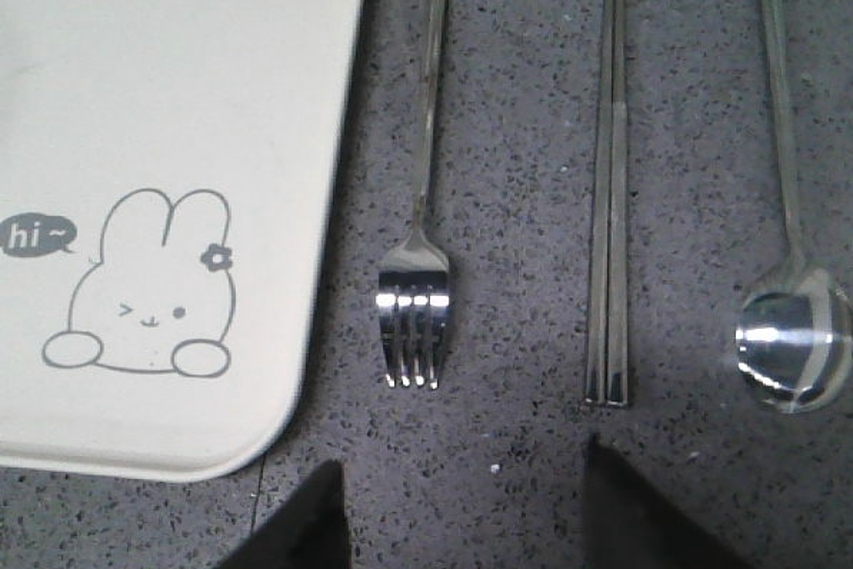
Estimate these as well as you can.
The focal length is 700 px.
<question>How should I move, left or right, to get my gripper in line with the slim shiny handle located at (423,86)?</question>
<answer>Left.</answer>
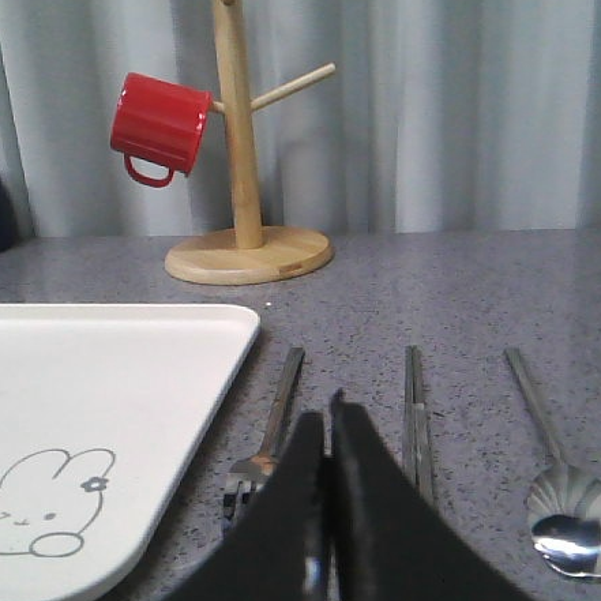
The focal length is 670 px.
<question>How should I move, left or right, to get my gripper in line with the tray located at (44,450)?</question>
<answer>Left.</answer>
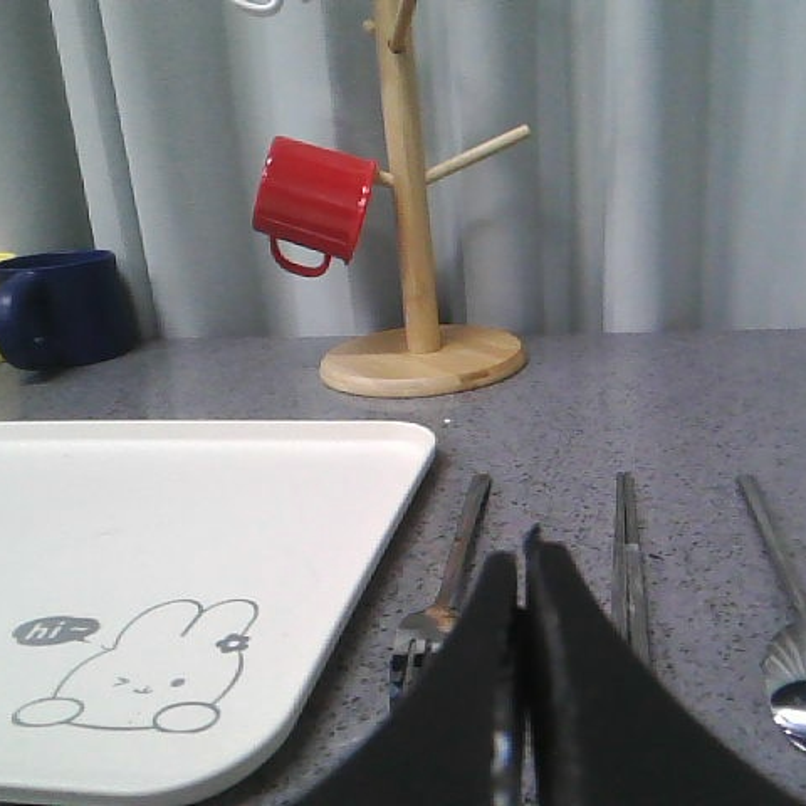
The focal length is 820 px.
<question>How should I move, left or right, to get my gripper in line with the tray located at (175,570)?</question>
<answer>Left.</answer>
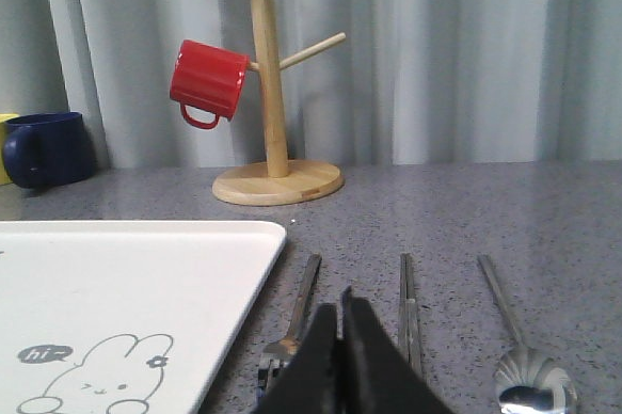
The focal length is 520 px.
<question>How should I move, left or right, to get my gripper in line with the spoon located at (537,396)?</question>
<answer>Right.</answer>
